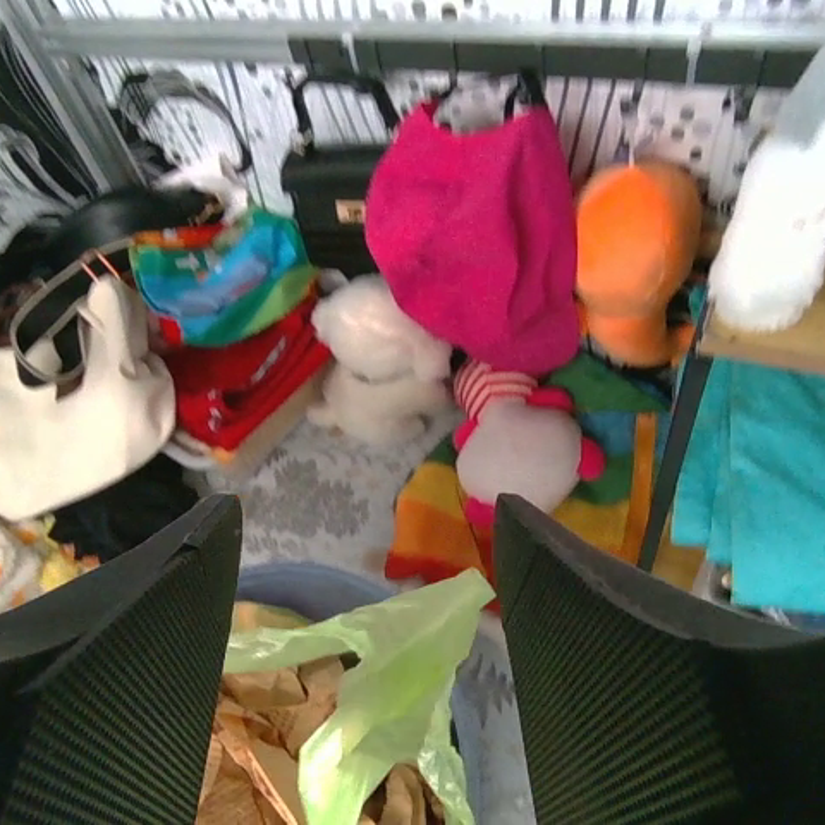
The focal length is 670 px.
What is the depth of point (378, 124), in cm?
60.7
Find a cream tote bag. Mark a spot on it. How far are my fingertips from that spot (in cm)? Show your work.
Where the fingertips would meet: at (364, 504), depth ≈ 14.9 cm
Cream tote bag: at (74, 403), depth ≈ 78.0 cm
Forward = object depth - fingertip depth = 78.0 - 14.9 = 63.1 cm
Right of the fingertips ≈ -34.1 cm
Down from the fingertips ≈ -4.1 cm
Distance = √(forward² + right² + down²) = √(63.1² + (-34.1)² + (-4.1)²) = 71.8 cm
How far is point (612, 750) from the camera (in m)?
0.075
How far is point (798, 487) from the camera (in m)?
0.394
